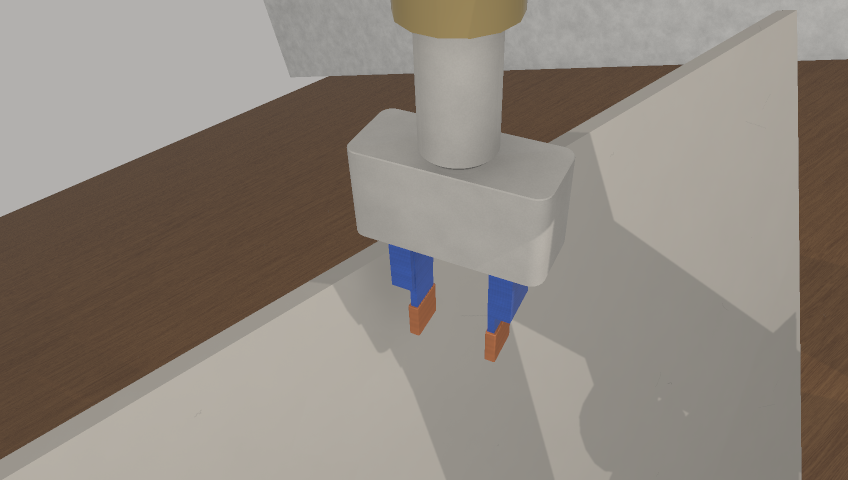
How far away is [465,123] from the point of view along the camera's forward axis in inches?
13.18

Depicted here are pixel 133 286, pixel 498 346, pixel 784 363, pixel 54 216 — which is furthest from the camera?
pixel 54 216

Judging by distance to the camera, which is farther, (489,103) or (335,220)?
(335,220)

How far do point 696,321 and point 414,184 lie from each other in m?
0.482

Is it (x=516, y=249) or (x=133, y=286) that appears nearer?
(x=516, y=249)

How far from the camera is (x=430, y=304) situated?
1.536 ft

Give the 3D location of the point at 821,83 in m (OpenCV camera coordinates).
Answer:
(1.471, -0.579, 2.582)

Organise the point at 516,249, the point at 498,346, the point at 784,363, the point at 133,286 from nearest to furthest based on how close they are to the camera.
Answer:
the point at 516,249 < the point at 498,346 < the point at 784,363 < the point at 133,286

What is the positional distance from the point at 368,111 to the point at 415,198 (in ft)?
11.490

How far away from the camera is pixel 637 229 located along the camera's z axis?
0.633 m

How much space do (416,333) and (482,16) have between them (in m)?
0.234

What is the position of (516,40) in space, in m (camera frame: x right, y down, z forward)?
(0.486, -1.048, 3.666)

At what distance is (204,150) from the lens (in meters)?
3.956

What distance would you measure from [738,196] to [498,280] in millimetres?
439

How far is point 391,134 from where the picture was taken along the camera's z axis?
384 mm

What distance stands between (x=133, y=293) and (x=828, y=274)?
2.184 meters

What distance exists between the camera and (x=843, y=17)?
265.8 centimetres

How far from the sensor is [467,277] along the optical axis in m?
0.522

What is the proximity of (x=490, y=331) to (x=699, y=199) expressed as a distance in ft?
1.155

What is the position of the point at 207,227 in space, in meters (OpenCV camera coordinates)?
(-0.900, -0.052, 2.900)

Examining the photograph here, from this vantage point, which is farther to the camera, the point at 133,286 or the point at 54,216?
the point at 54,216

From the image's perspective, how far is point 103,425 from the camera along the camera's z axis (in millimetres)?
385

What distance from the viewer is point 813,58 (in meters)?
2.797
